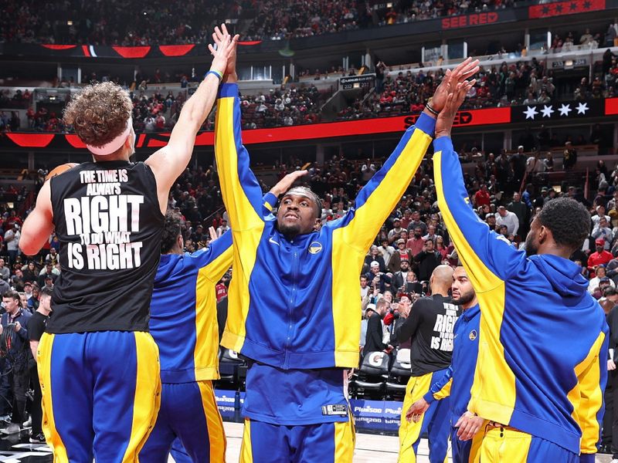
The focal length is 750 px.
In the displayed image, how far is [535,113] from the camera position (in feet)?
81.3

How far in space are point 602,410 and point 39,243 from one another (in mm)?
2667

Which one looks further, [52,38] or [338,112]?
[52,38]

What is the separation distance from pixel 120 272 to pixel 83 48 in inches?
1444

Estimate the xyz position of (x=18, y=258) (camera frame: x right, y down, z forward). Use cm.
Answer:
(-850, 78, 2203)

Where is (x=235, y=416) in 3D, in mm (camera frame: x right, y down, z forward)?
(-1100, 2787, 11352)

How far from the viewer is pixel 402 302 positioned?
10.5 meters

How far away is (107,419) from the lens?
2.99 metres

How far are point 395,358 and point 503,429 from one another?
8.06 meters

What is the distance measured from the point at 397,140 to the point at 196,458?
25644 millimetres

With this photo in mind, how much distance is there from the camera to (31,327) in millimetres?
8898

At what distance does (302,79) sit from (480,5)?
8492 millimetres

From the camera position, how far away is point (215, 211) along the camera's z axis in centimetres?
2608

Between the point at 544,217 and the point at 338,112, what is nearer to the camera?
the point at 544,217

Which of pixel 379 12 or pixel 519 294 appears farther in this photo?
pixel 379 12

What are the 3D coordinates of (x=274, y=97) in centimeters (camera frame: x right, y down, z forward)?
(-149, -580, 3262)

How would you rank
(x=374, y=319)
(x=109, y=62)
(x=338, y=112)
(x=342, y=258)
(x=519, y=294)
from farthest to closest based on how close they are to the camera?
1. (x=109, y=62)
2. (x=338, y=112)
3. (x=374, y=319)
4. (x=342, y=258)
5. (x=519, y=294)

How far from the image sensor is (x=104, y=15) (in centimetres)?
4031

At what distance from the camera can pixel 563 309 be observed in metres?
3.25

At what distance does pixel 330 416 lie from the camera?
3.59 m

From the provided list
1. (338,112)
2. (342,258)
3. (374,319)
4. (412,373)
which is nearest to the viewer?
(342,258)

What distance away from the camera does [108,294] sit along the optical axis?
3053mm

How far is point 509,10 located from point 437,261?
18.8 m
